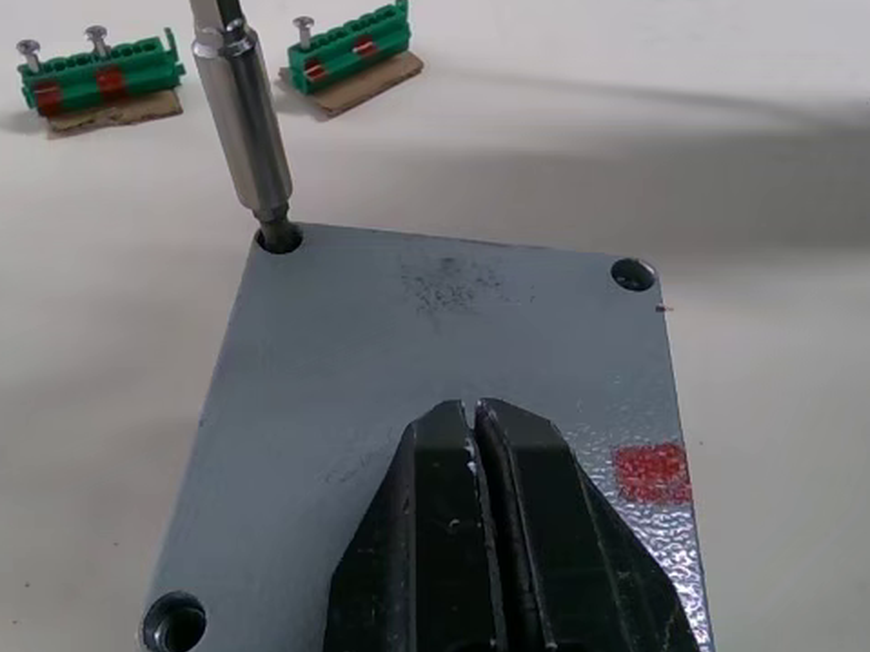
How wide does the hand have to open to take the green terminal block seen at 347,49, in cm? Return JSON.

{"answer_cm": 1.5}

